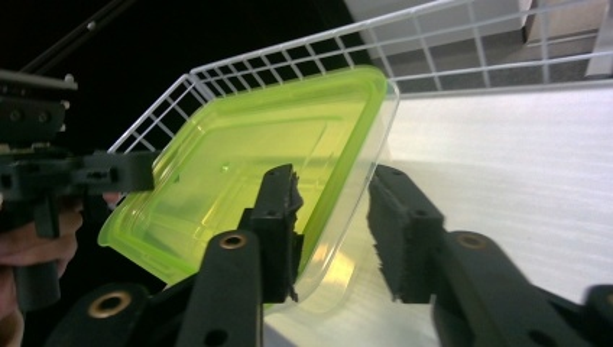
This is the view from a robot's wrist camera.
<question>Which one is closer to the lens, pixel (470, 246) or pixel (447, 191), in this image? Tell me briefly.</question>
<answer>Pixel (470, 246), I think.</answer>
<question>For this image, determine the depth of pixel (573, 278). Use inches. Tell me briefly.</question>
<answer>About 9.6 in from the camera.</answer>
<question>how far is pixel (470, 246) from pixel (573, 278) in real life
Use inches. Tell me briefly.</question>
<answer>Just about 10.2 in.</answer>
<question>Next: depth of pixel (548, 229) minus depth of pixel (38, 211). Use inches. Tell me briefly.</question>
<answer>Something like 3.8 in.</answer>
<question>Pixel (579, 203) — depth? Use inches. Tell me briefly.</question>
<answer>Maybe 10.8 in.</answer>
<question>At what distance from the camera does pixel (560, 204) appear? Use inches. Tell me briefly.</question>
<answer>Somewhere near 11.1 in.</answer>
